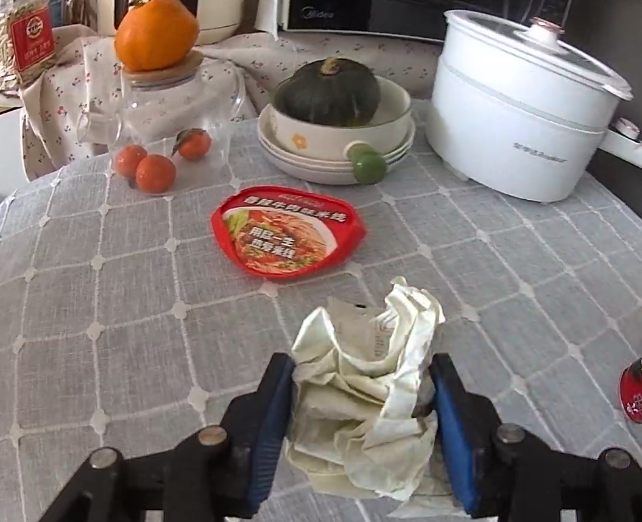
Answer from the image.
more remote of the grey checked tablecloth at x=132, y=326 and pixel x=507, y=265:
pixel x=507, y=265
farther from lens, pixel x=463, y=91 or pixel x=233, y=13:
pixel x=233, y=13
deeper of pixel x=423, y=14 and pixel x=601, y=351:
pixel x=423, y=14
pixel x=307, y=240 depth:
29 centimeters
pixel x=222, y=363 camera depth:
24 centimeters
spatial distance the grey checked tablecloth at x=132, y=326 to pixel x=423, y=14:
51 centimeters
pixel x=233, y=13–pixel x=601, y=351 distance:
63 centimeters
